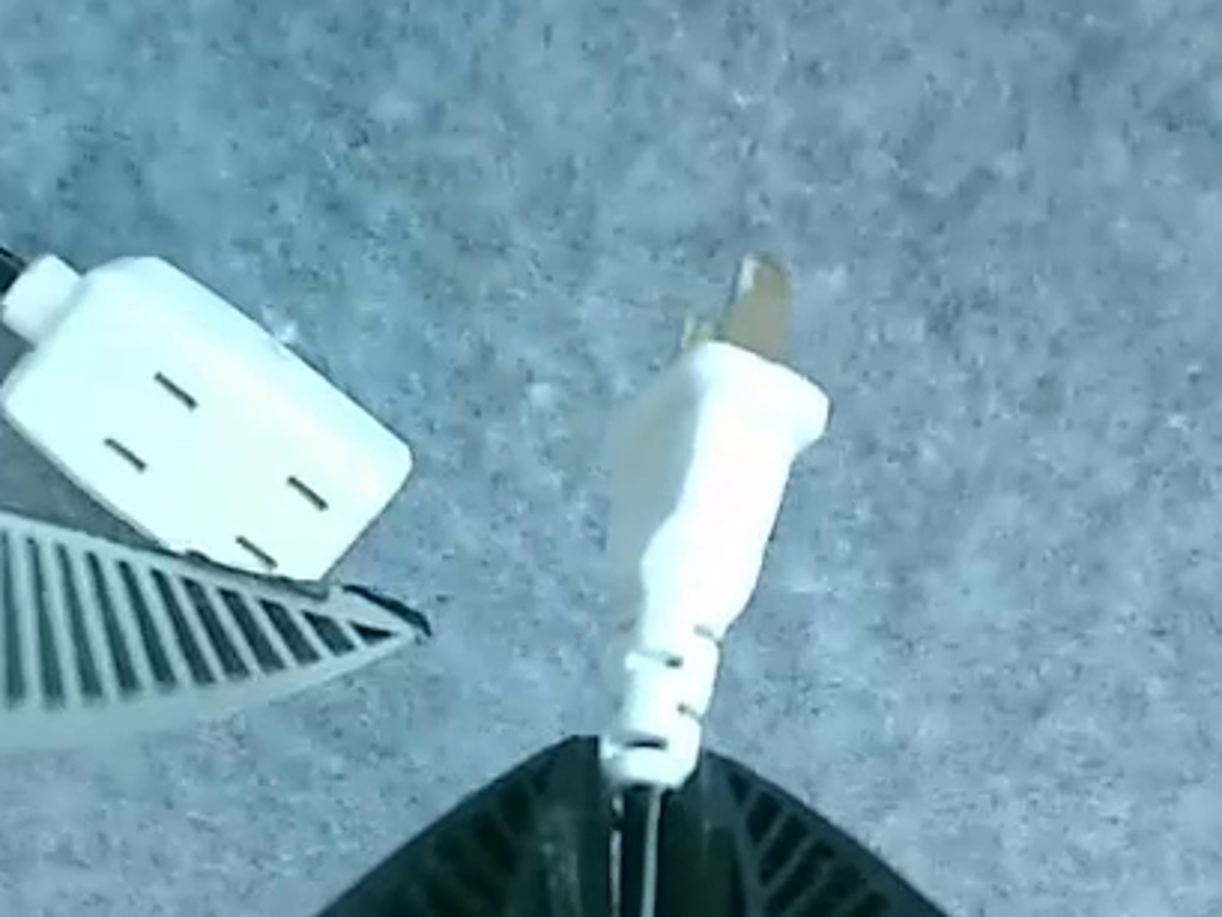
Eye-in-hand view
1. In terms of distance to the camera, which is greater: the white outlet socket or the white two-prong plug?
The white outlet socket is the farther one.
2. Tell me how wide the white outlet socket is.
Somewhere near 3.3 centimetres.
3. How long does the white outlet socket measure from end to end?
5.8 centimetres end to end.
